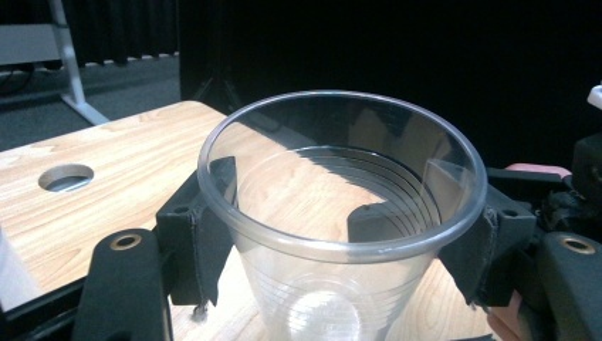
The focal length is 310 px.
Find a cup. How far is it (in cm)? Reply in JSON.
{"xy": [344, 179], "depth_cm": 14.2}
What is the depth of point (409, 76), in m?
0.910
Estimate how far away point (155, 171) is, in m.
0.375
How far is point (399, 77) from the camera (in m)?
0.932
